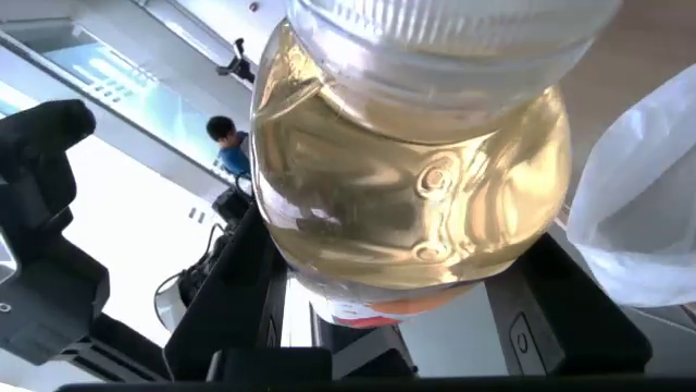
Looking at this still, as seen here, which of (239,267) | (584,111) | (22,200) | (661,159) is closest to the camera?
(239,267)

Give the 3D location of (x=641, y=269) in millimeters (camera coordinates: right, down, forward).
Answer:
(365, 93, 429)

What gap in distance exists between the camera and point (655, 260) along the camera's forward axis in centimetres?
43.0

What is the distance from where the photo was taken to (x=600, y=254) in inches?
18.67

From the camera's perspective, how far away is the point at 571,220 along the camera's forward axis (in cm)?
49.9

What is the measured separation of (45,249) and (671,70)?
83.3 centimetres

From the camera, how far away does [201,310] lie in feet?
0.240

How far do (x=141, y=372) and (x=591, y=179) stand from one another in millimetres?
600

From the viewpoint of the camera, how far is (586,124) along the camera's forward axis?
0.621 m

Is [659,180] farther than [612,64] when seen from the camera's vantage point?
No

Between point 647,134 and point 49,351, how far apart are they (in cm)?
70.7

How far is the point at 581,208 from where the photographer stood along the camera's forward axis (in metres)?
0.499

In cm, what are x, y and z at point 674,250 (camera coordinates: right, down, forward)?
(40.0, 6.9, 42.2)

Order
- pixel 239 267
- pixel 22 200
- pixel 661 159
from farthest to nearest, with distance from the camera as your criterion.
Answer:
pixel 661 159 → pixel 22 200 → pixel 239 267

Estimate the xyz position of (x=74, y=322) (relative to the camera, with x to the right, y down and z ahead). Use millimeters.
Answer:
(-221, 105, 286)

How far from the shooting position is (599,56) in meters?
0.687

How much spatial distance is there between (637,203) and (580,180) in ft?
0.251

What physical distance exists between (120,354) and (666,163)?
0.683 m

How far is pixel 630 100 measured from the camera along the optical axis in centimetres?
57.6

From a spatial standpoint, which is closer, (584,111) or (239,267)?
(239,267)

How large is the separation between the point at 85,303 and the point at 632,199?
654 millimetres

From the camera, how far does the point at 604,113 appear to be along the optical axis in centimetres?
60.6
